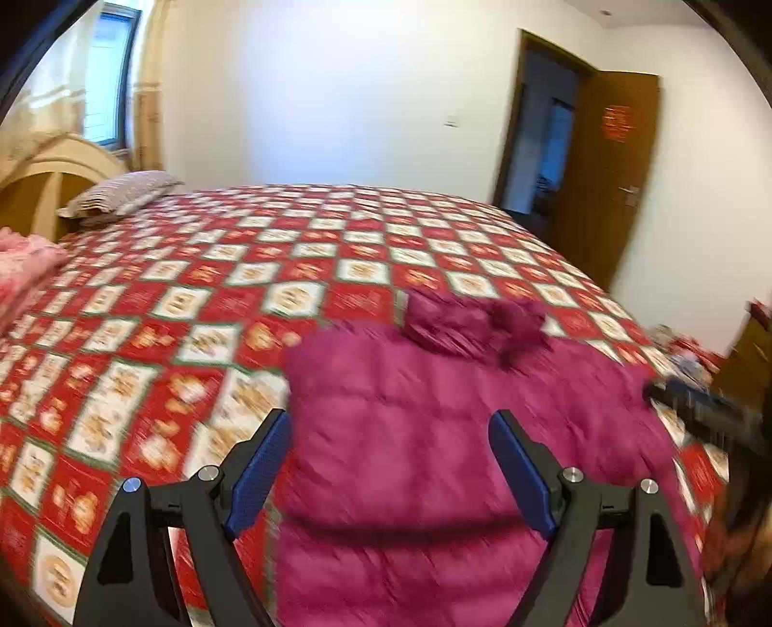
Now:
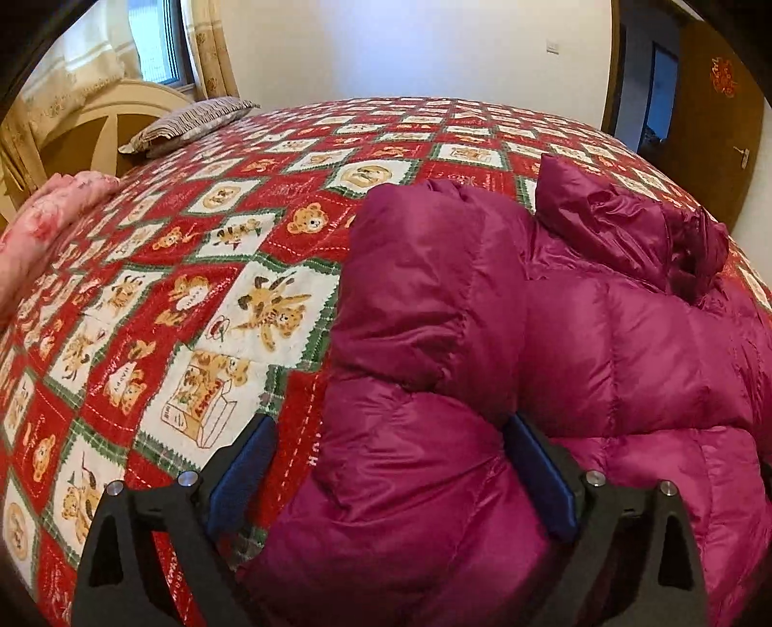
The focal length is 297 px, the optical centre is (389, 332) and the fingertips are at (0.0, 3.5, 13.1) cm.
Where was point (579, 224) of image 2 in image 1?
[427, 336]
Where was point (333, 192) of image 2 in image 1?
[272, 314]
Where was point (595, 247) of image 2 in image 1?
[437, 348]
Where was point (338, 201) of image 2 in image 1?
[278, 323]
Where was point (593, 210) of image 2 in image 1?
[436, 323]
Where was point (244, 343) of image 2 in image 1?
[246, 422]
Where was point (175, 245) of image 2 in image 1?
[156, 346]
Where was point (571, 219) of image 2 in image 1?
[421, 333]
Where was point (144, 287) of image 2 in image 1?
[144, 381]
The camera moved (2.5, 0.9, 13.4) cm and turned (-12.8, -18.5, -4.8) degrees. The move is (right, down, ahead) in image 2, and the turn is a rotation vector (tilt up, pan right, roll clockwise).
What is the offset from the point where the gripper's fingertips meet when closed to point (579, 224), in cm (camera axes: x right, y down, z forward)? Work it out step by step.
In image 1: (427, 336)
Lens distortion: too large to triangulate
Depth by eye ≈ 14.0 cm
Right of the camera ≈ 11.1 cm
Down from the camera ≈ -6.3 cm
From the fingertips = (right, down, depth) − fingertips = (11.1, -6.3, 14.0) − (0.0, 3.5, 13.1) = (11.1, -9.8, 0.9) cm
Between the fingers? no
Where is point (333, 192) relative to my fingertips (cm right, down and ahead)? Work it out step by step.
In image 1: (272, 314)
Lens distortion: too large to triangulate
Depth by eye ≈ 23.2 cm
Right of the camera ≈ -4.8 cm
Down from the camera ≈ -12.0 cm
From the fingertips = (right, down, depth) − fingertips = (-4.8, -12.0, 23.2) − (0.0, 3.5, 13.1) = (-4.8, -15.5, 10.1) cm
Between the fingers? no
